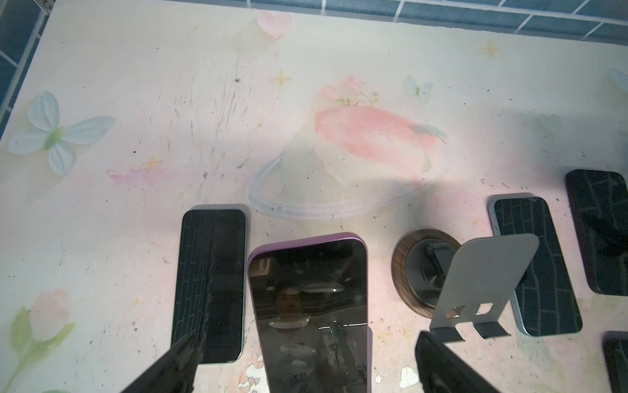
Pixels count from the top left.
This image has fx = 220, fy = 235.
quick one: does the flat phone at (210, 282) move right or left to get to the purple-cased phone at (307, 300)? Right
With respect to the camera, is the purple-cased phone at (307, 300) moved farther or closer when it's brought to the flat phone at (210, 282)? Farther
